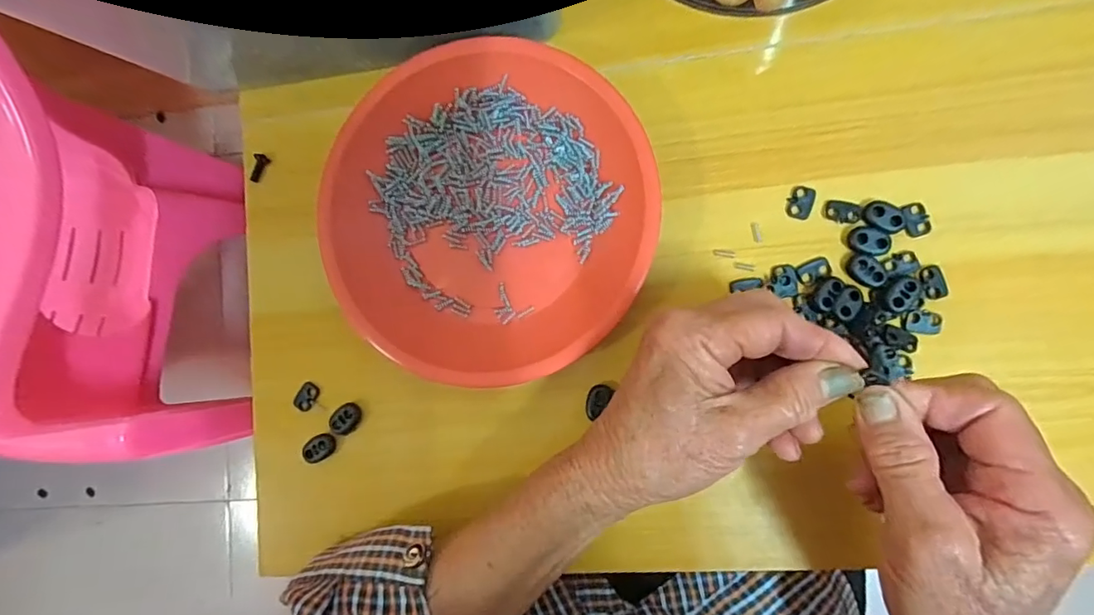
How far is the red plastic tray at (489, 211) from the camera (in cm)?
30.3
